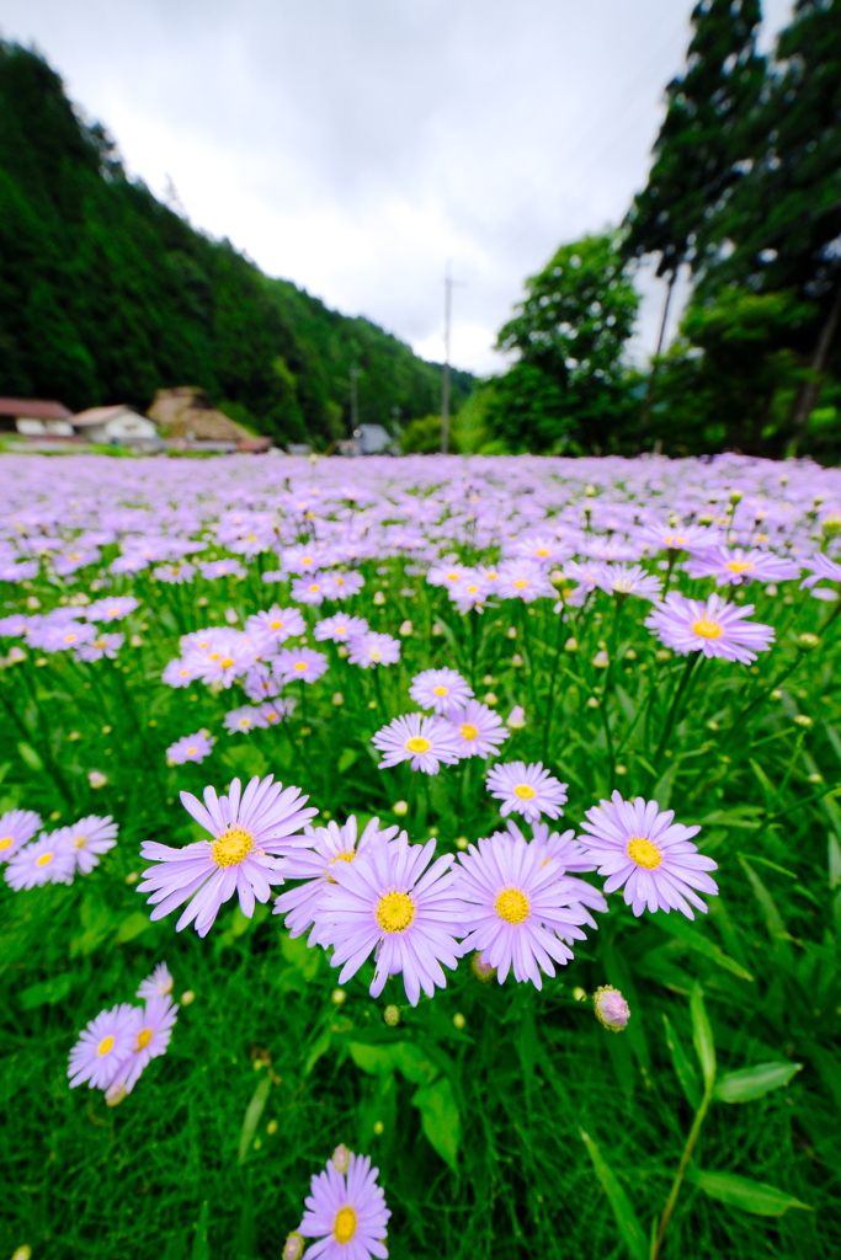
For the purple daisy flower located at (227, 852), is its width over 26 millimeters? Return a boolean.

true

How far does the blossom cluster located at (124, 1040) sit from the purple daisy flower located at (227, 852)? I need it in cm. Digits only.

12.0

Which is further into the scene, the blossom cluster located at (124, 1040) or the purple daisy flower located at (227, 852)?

blossom cluster

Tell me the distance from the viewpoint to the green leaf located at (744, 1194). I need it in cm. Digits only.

15.0

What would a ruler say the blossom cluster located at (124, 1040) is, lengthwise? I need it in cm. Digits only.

5.1

